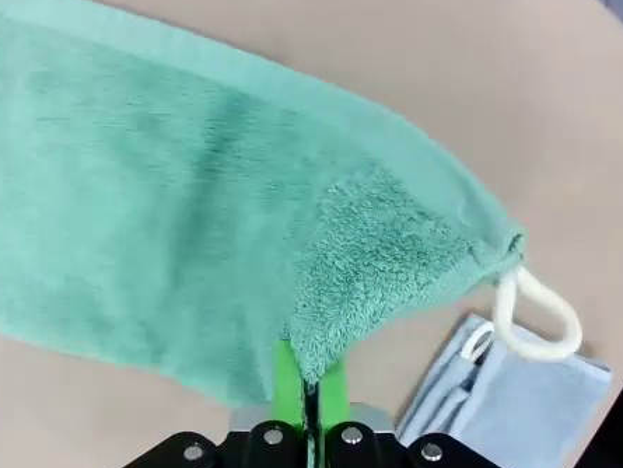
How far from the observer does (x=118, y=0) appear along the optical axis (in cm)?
19.9

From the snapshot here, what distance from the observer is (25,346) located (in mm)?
244

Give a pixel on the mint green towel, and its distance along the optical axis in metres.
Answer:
(119, 206), 0.207 metres

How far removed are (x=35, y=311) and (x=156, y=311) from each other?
6.0 centimetres

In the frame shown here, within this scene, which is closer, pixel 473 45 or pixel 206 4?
pixel 206 4

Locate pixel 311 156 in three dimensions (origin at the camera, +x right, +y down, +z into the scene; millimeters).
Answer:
(0, -36, 235)

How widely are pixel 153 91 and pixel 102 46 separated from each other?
29 millimetres

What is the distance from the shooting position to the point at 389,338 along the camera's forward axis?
30.7 centimetres

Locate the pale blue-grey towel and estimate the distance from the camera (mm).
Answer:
[507, 402], 334 mm

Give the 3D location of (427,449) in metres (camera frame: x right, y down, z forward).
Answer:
(0.024, 0.045, 0.098)

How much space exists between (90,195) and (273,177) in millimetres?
82

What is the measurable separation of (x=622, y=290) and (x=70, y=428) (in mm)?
421

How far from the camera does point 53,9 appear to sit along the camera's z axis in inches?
7.02

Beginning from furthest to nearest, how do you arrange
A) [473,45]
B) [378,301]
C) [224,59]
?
[473,45] > [224,59] > [378,301]

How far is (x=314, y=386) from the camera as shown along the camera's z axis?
0.125 meters

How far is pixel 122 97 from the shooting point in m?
0.193

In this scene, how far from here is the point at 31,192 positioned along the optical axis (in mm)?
195

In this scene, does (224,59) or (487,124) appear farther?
(487,124)

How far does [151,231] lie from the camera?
0.214 meters
